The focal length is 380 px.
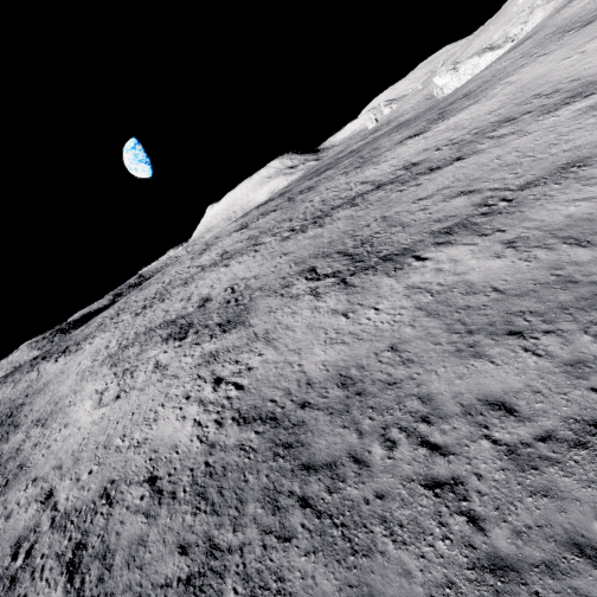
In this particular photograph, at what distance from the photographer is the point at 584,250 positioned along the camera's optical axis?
13.3 meters

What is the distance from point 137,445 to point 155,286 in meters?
53.9

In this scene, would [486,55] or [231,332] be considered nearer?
[231,332]

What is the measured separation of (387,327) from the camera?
15.6m

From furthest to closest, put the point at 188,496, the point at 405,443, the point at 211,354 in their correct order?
the point at 211,354 → the point at 188,496 → the point at 405,443

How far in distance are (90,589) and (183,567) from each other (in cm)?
377

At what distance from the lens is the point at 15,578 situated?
14.6m

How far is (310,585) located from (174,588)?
437 cm

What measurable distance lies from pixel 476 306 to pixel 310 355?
722cm

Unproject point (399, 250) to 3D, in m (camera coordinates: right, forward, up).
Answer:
(5.86, 21.55, 2.70)

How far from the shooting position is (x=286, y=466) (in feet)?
38.9

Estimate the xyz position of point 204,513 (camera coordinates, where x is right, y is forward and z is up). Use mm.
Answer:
(-2995, 11991, -6929)

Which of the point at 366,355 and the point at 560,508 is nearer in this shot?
the point at 560,508

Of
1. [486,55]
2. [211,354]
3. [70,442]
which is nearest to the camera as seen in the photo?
[211,354]

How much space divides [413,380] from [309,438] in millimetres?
3978

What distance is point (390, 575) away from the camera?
24.8ft

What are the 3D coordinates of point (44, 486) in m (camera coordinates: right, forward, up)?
(-13.59, 20.89, -10.17)

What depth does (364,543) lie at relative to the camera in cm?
843

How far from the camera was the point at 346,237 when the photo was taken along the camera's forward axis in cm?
2877

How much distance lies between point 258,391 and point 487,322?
973 centimetres

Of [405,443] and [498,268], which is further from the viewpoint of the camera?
[498,268]

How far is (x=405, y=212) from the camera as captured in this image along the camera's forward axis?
26.3 m

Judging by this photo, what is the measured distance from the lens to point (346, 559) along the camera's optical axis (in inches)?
328
